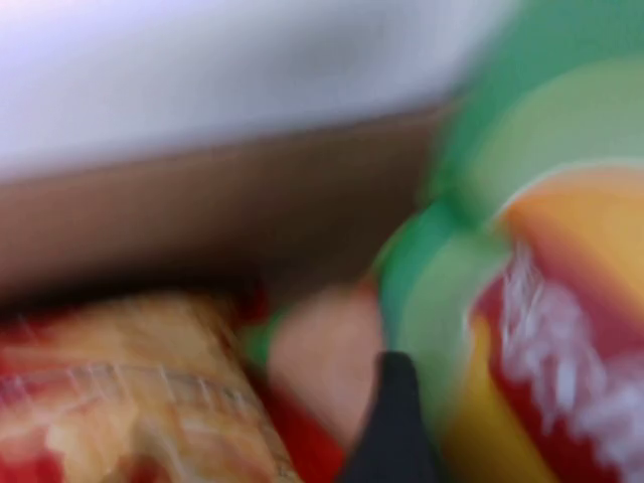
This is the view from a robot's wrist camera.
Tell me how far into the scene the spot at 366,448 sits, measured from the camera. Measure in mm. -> 79 mm, roughly.
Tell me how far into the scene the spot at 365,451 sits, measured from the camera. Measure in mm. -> 79 mm, roughly.
